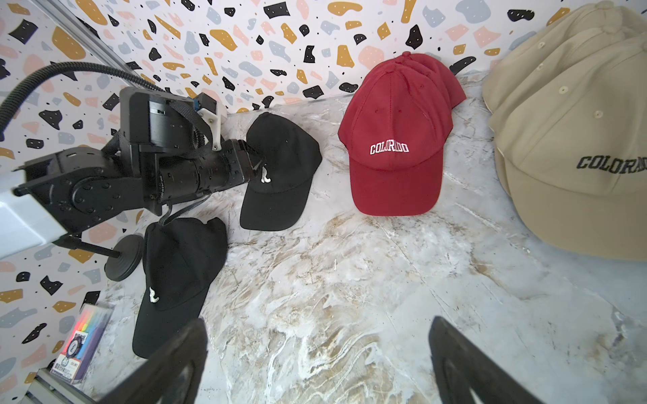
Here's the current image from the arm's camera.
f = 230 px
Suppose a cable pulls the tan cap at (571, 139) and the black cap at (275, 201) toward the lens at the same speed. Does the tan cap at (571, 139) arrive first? yes
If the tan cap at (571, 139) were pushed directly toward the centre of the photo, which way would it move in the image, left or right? left
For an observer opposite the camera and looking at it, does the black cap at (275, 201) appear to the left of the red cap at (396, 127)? no
